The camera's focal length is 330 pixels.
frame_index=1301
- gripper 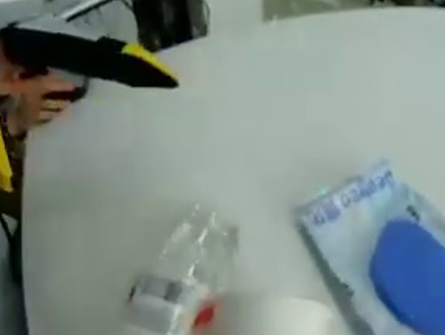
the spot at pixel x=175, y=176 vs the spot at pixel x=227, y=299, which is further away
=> the spot at pixel x=175, y=176
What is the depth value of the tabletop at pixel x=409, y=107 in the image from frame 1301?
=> 369 mm
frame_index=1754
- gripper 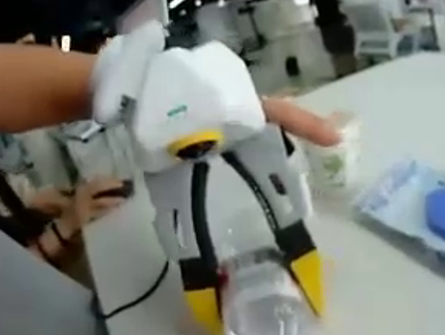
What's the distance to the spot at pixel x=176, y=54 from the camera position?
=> 158 mm
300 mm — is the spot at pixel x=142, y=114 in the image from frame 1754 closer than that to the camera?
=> yes
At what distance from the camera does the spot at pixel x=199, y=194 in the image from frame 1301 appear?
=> 304 mm
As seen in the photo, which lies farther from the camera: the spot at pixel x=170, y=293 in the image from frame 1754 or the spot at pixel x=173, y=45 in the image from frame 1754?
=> the spot at pixel x=170, y=293 in the image from frame 1754
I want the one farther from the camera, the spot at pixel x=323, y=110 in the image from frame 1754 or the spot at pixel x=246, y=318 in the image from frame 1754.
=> the spot at pixel x=323, y=110 in the image from frame 1754
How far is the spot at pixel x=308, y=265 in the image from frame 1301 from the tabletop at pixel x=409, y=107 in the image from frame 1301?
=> 270 mm
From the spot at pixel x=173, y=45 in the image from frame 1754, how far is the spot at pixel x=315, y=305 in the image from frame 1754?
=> 180 mm
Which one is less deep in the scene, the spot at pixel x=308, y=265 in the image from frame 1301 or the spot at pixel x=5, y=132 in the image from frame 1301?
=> the spot at pixel x=308, y=265 in the image from frame 1301
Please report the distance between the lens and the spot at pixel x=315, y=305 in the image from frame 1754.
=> 192 mm
